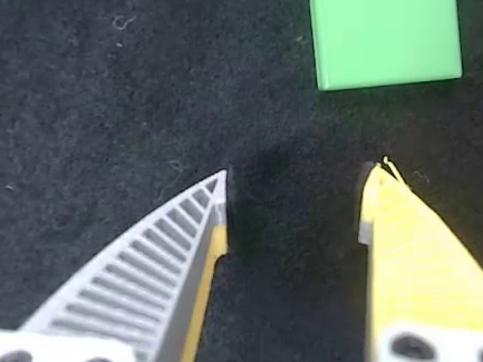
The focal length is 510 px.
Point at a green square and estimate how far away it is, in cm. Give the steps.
Location: (382, 10)
Edges: (310, 20), (456, 7)
Size in the image = sqrt((456 - 310)^2 + (20 - 7)^2) = 147 px
Real size ≈ 3.6 cm
Distance = focal length * real size / size in the image = 510 * 3.6 / 147 = 12.5 cm
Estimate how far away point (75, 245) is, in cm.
13.4
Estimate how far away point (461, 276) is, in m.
0.091
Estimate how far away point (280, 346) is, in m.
0.137
